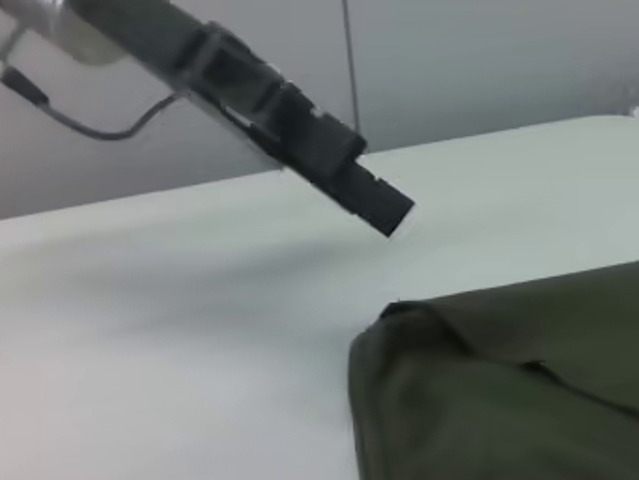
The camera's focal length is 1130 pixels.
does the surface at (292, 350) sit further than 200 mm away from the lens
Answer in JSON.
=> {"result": true}
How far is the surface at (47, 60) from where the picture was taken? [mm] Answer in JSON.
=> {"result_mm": 841}
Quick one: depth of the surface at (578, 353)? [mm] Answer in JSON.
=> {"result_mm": 481}
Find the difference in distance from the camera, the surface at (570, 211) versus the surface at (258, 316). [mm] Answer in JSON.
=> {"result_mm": 98}
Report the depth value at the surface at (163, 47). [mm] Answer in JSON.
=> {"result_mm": 494}
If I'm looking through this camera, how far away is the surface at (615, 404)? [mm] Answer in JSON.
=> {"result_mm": 437}
